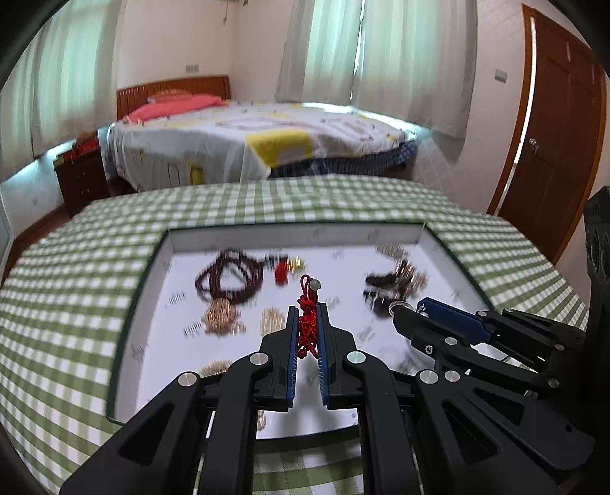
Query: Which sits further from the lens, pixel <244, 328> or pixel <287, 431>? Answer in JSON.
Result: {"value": "pixel <244, 328>"}
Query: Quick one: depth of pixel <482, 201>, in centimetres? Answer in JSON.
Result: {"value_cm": 135.6}
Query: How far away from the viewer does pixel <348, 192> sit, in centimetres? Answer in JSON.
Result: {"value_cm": 46.9}
